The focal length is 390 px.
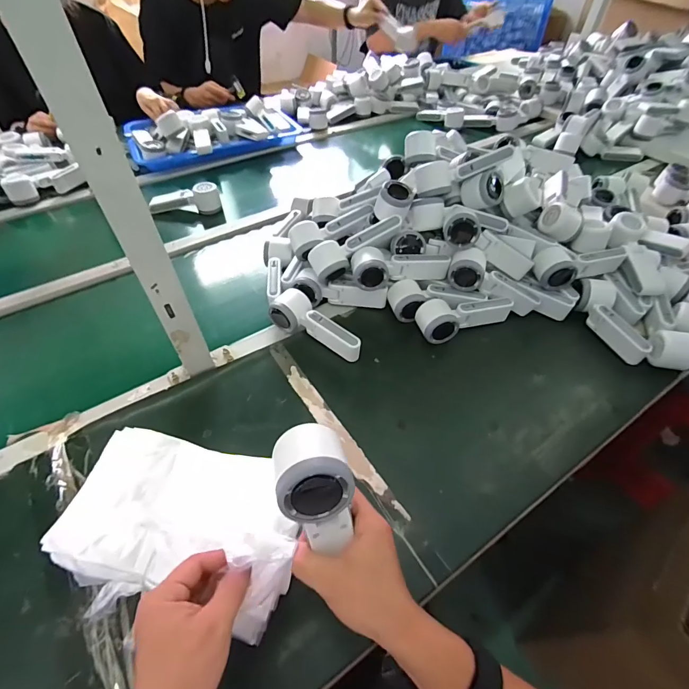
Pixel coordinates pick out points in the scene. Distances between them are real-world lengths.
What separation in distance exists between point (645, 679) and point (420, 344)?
24.98 inches

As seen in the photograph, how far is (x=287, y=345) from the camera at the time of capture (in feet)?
2.055

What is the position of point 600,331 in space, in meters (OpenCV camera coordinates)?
(0.430, -0.022, 0.647)

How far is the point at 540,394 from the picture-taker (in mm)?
587

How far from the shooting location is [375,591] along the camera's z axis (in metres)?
0.305

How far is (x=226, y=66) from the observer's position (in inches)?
59.38

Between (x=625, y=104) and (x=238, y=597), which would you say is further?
(x=625, y=104)

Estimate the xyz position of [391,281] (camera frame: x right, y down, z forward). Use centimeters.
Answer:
(8.1, -10.8, 66.1)

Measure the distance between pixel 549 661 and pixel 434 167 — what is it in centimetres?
110.2

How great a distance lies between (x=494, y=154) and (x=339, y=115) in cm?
80.1

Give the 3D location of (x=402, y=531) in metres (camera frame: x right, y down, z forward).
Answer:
(0.067, 0.219, 0.451)

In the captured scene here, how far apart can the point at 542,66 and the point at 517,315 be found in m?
1.289

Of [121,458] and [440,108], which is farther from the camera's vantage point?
[440,108]

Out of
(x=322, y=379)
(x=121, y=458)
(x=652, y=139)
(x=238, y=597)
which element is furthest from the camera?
(x=652, y=139)

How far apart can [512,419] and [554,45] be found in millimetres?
1762

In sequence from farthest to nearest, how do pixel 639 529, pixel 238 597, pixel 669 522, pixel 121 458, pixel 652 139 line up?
pixel 652 139
pixel 639 529
pixel 669 522
pixel 121 458
pixel 238 597

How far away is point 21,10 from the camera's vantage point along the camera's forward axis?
0.261 metres

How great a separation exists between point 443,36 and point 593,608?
1845 millimetres

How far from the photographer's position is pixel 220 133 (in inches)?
41.46

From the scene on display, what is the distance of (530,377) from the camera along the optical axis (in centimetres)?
60.8

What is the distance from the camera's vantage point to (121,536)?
38.7 cm

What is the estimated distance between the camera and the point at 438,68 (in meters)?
1.321

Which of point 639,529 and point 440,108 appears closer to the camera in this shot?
point 639,529
